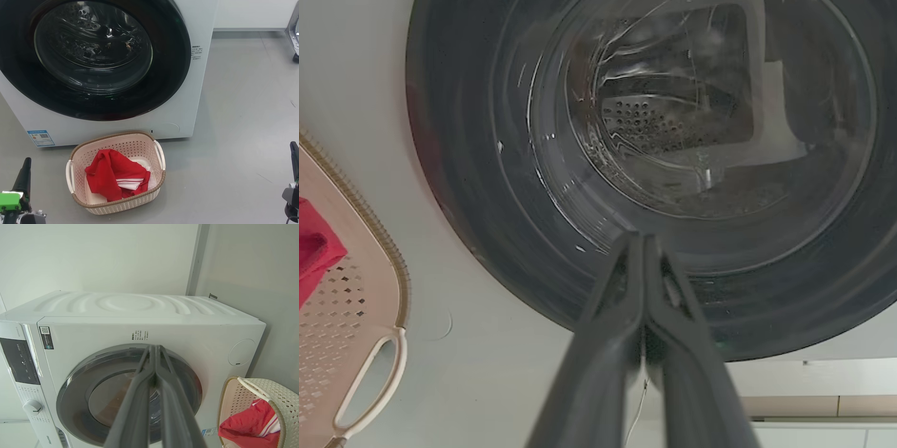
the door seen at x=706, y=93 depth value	403 mm
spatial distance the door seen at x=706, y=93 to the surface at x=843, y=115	117 mm
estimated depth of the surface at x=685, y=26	371 mm
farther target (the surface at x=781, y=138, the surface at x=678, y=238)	The surface at x=678, y=238
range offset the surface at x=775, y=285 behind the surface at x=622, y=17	62 mm
